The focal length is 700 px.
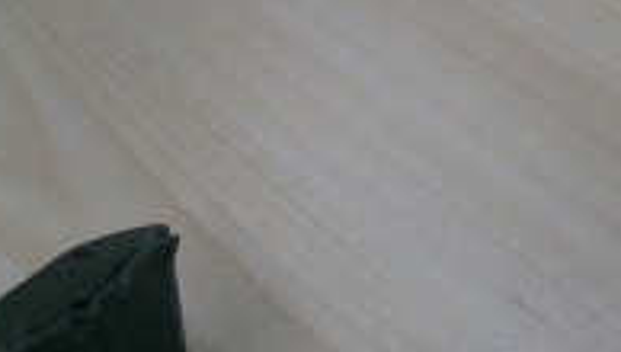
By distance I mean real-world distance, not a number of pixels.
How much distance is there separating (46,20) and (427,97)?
0.073 metres

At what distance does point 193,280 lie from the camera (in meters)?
0.108

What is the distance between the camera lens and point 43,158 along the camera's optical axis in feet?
0.410

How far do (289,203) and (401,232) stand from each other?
1.9cm

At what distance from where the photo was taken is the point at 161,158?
121 mm

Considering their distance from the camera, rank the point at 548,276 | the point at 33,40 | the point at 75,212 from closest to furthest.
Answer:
the point at 548,276
the point at 75,212
the point at 33,40

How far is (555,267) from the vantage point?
98 millimetres

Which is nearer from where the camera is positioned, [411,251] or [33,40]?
[411,251]

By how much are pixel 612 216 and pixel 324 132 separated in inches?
1.92

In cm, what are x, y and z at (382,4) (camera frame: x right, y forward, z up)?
(1.4, 13.1, 3.2)

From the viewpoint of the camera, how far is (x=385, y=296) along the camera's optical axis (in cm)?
10.1

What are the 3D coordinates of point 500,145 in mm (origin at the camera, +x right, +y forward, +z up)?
(31, 111, 5)

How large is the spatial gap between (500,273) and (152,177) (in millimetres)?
58

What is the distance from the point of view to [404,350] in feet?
0.317

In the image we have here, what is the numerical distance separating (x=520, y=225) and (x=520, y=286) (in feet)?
0.033

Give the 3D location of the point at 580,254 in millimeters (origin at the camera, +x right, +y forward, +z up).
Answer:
(40, 99, -12)

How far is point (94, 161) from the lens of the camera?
0.123 meters

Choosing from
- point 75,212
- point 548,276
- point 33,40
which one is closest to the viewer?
point 548,276

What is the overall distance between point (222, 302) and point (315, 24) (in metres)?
0.054

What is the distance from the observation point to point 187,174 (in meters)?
0.118

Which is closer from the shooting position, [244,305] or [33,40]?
[244,305]

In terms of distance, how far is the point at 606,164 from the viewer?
0.105 m
